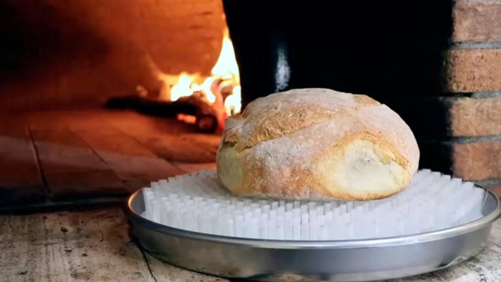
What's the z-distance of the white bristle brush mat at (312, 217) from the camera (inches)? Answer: about 44.8 in
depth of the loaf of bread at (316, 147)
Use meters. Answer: about 1.183 m
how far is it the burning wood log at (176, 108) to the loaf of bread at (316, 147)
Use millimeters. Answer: about 1765 mm
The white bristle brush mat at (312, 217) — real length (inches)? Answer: about 15.6 in
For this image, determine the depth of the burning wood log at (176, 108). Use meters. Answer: about 2.919 m
